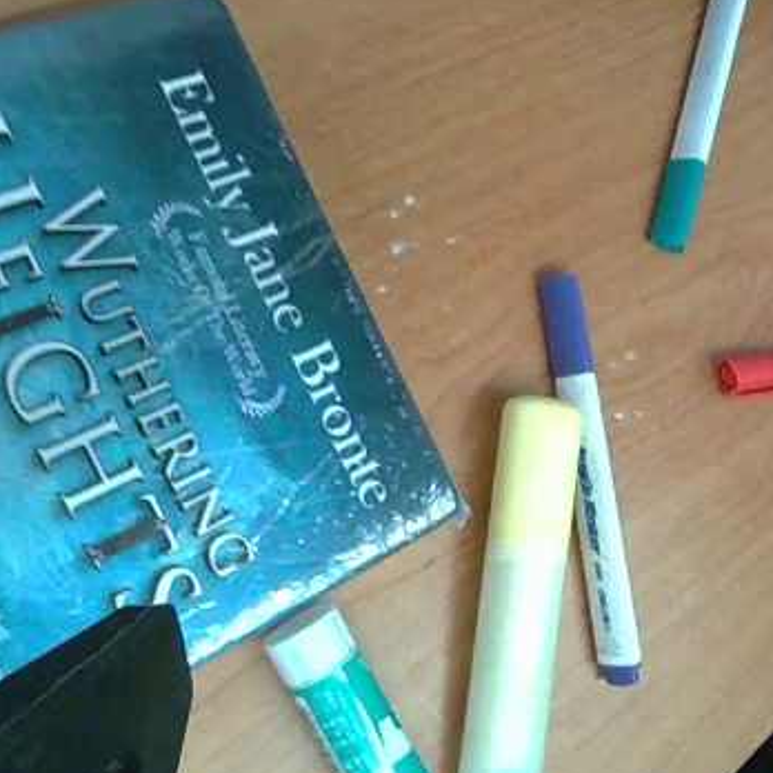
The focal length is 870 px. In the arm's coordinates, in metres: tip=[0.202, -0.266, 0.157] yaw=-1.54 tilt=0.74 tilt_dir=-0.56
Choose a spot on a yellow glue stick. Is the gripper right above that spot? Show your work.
Yellow glue stick: pixel (538, 447)
Going straight down, the gripper lands at: (292, 568)
Offset right in the picture ≈ 0.067 m
Offset up in the picture ≈ 0.029 m
Picture right, in the arm's axes = (cos(yaw), sin(yaw)) = (cos(-1.54), sin(-1.54)) = (0.031, -1.000)
Picture up, in the arm's axes = (-sin(yaw), cos(yaw)) = (1.000, 0.031)
Move = offset right × picture right + offset up × picture up = 0.067 × (0.031, -1.000) + 0.029 × (1.000, 0.031) = (0.031, -0.066) m
New position = tip + move = (0.202, -0.266) + (0.031, -0.066) = (0.233, -0.332) m
Distance to move = √(0.031² + (-0.066)²) = 0.073 m
Lined up (within 0.02 m)? 0.073 ≥ 0.02, so no
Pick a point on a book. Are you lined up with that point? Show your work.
Book: pixel (109, 385)
Going straight down, the gripper lands at: (292, 568)
Offset right in the picture ≈ -0.042 m
Offset up in the picture ≈ 0.040 m
Picture right, in the arm's axes = (cos(yaw), sin(yaw)) = (cos(-1.54), sin(-1.54)) = (0.031, -1.000)
Picture up, in the arm's axes = (-sin(yaw), cos(yaw)) = (1.000, 0.031)
Move = offset right × picture right + offset up × picture up = -0.042 × (0.031, -1.000) + 0.040 × (1.000, 0.031) = (0.039, 0.043) m
New position = tip + move = (0.202, -0.266) + (0.039, 0.043) = (0.241, -0.223) m
Distance to move = √(0.039² + 0.043²) = 0.058 m
Lined up (within 0.02 m)? 0.058 ≥ 0.02, so no
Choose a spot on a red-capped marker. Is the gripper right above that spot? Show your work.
Red-capped marker: pixel (756, 374)
Going straight down, the gripper lands at: (292, 568)
Offset right in the picture ≈ 0.151 m
Offset up in the picture ≈ 0.054 m
Picture right, in the arm's axes = (cos(yaw), sin(yaw)) = (cos(-1.54), sin(-1.54)) = (0.031, -1.000)
Picture up, in the arm's axes = (-sin(yaw), cos(yaw)) = (1.000, 0.031)
Move = offset right × picture right + offset up × picture up = 0.151 × (0.031, -1.000) + 0.054 × (1.000, 0.031) = (0.059, -0.149) m
New position = tip + move = (0.202, -0.266) + (0.059, -0.149) = (0.261, -0.415) m
Distance to move = √(0.059² + (-0.149)²) = 0.160 m
Lined up (within 0.02 m)? 0.160 ≥ 0.02, so no
